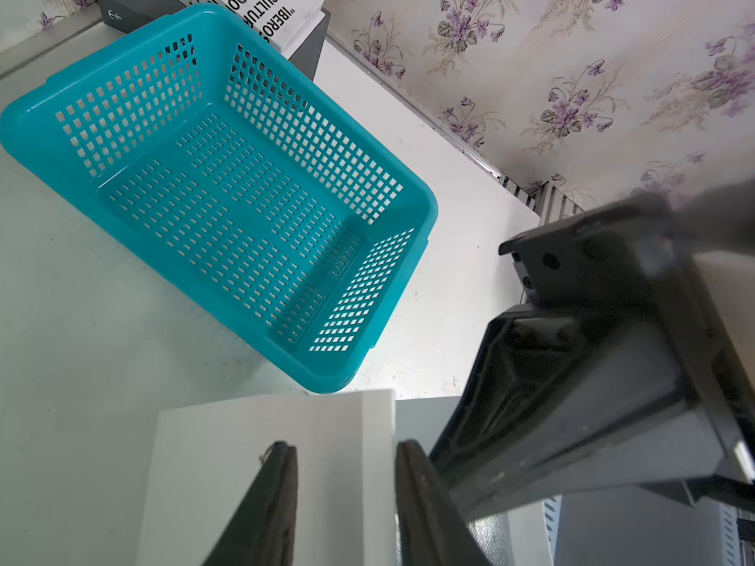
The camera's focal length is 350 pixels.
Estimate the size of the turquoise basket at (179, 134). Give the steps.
Physical size ≈ 35.7 cm
Edge pixels: (87, 57), (396, 303)
Size in the image = sqrt((396 - 87)^2 + (303 - 57)^2) = 395 px
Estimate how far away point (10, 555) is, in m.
0.272
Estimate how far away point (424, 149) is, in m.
0.603
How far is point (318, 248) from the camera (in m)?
0.460
